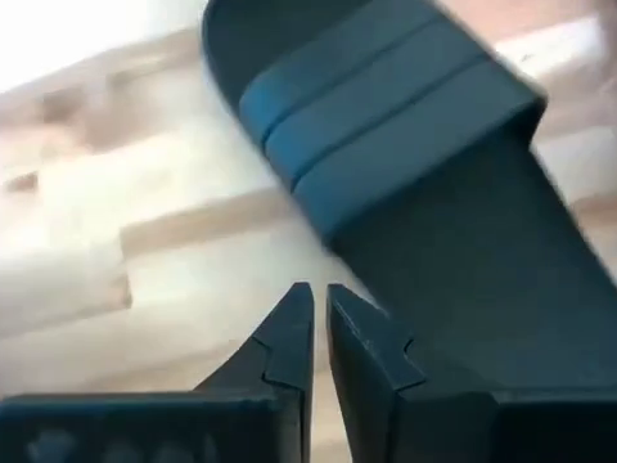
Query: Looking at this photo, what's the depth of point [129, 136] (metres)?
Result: 0.232 m.
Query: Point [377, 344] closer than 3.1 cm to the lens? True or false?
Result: False.
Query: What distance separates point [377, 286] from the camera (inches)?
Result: 7.7 in.
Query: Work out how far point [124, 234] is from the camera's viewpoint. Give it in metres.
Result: 0.228 m.
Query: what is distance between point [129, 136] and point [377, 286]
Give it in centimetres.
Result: 15.8 cm.
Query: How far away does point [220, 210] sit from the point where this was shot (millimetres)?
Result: 224 mm.
